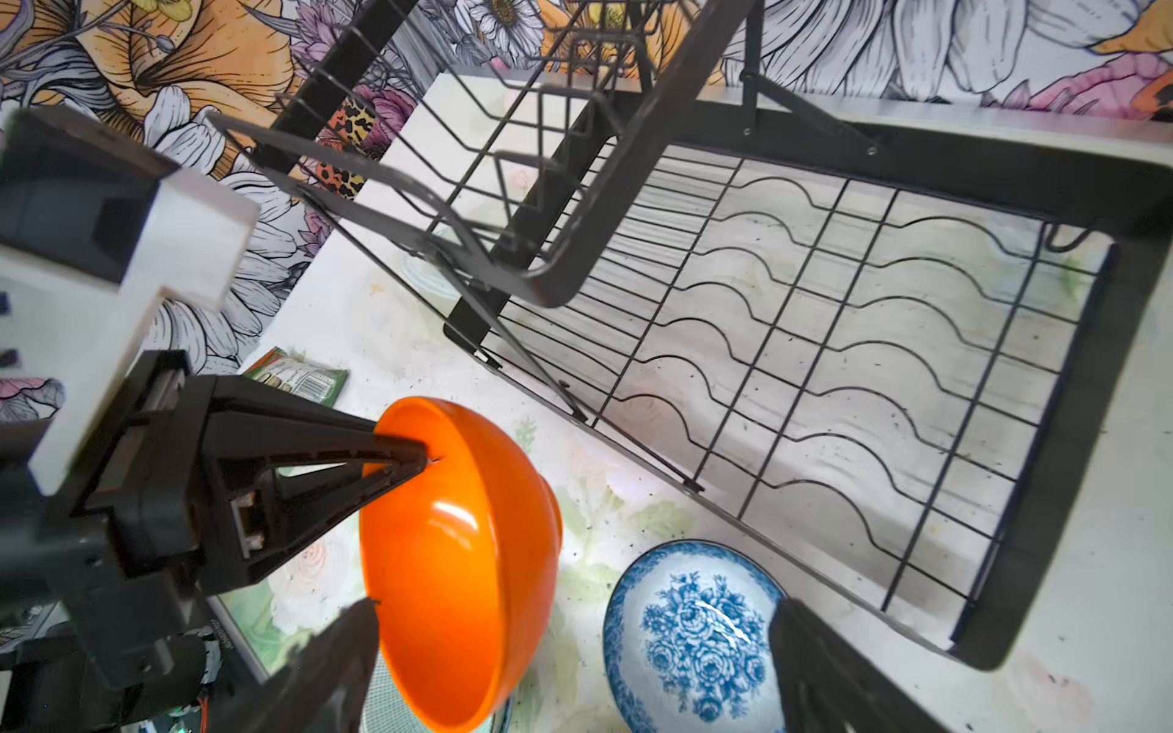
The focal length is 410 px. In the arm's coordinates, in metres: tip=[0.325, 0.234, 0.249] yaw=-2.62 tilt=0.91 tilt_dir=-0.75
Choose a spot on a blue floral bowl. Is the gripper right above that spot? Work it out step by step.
Blue floral bowl: at (694, 599)
Where the gripper would land: (682, 584)
Offset right in the picture ≈ 0.006 m
Offset up in the picture ≈ -0.009 m
Picture right, in the arm's axes = (cos(yaw), sin(yaw)) = (cos(-2.62), sin(-2.62)) = (-0.867, -0.498)
Picture up, in the arm's axes = (-sin(yaw), cos(yaw)) = (0.498, -0.867)
Move = offset right × picture right + offset up × picture up = 0.006 × (-0.867, -0.498) + (-0.009) × (0.498, -0.867) = (-0.010, 0.005) m
New position = tip + move = (0.325, 0.234) + (-0.010, 0.005) = (0.315, 0.239) m
Length of the move = √((-0.010)² + 0.005²) = 0.011 m
Lined up (within 0.02 m)? 0.011 < 0.02, so yes
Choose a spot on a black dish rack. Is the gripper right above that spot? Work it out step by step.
Black dish rack: at (743, 276)
Where the gripper would land: (682, 584)
Offset right in the picture ≈ 0.073 m
Offset up in the picture ≈ 0.221 m
Picture right, in the arm's axes = (cos(yaw), sin(yaw)) = (cos(-2.62), sin(-2.62)) = (-0.867, -0.498)
Picture up, in the arm's axes = (-sin(yaw), cos(yaw)) = (0.498, -0.867)
Move = offset right × picture right + offset up × picture up = 0.073 × (-0.867, -0.498) + 0.221 × (0.498, -0.867) = (0.047, -0.228) m
New position = tip + move = (0.325, 0.234) + (0.047, -0.228) = (0.372, 0.006) m
Length of the move = √(0.047² + (-0.228)²) = 0.233 m
Lined up (within 0.02 m)? 0.233 ≥ 0.02, so no
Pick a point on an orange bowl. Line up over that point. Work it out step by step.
Orange bowl: at (462, 536)
Where the gripper would land: (682, 584)
Offset right in the picture ≈ -0.084 m
Offset up in the picture ≈ 0.025 m
Picture right, in the arm's axes = (cos(yaw), sin(yaw)) = (cos(-2.62), sin(-2.62)) = (-0.867, -0.498)
Picture up, in the arm's axes = (-sin(yaw), cos(yaw)) = (0.498, -0.867)
Move = offset right × picture right + offset up × picture up = -0.084 × (-0.867, -0.498) + 0.025 × (0.498, -0.867) = (0.085, 0.020) m
New position = tip + move = (0.325, 0.234) + (0.085, 0.020) = (0.410, 0.254) m
Length of the move = √(0.085² + 0.020²) = 0.087 m
Lined up to begin with (within 0.02 m)? 0.087 ≥ 0.02, so no
